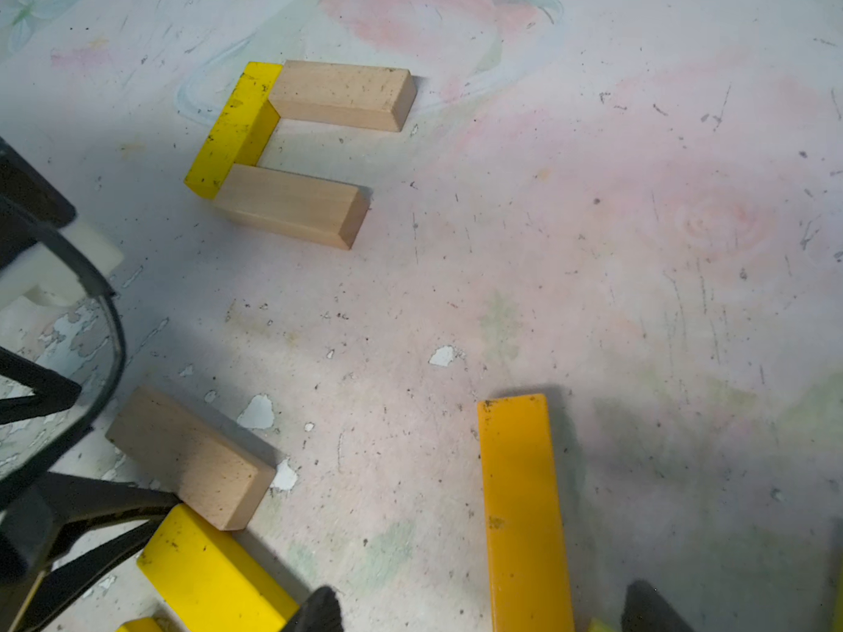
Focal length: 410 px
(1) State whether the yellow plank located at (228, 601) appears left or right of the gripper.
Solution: left
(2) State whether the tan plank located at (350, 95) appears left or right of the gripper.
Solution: left
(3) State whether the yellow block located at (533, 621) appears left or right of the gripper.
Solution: right
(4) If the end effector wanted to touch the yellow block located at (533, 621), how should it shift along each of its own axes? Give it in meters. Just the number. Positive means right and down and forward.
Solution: (0.02, 0.05, 0.03)
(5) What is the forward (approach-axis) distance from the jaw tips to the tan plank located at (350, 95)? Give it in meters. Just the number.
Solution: 0.22
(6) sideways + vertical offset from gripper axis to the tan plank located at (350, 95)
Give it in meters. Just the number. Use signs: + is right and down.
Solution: (-0.07, -0.11)
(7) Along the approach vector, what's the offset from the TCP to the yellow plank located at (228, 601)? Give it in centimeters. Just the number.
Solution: 5
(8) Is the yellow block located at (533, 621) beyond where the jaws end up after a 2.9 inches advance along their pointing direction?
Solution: no
